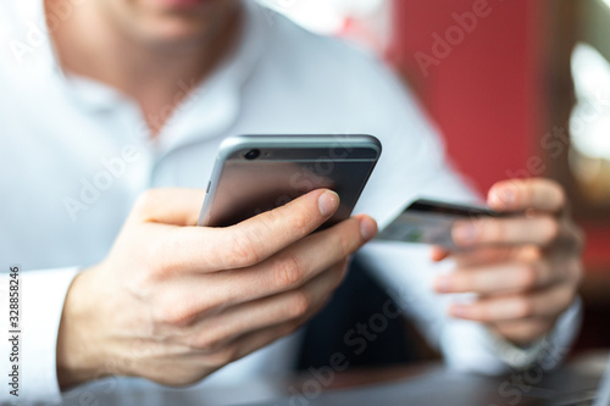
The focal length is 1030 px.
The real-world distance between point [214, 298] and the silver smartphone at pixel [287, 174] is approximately 59mm.
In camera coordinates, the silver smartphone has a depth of 411mm.
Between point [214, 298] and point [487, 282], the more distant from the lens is point [487, 282].
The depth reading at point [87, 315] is 462mm.
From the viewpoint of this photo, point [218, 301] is 424mm away.
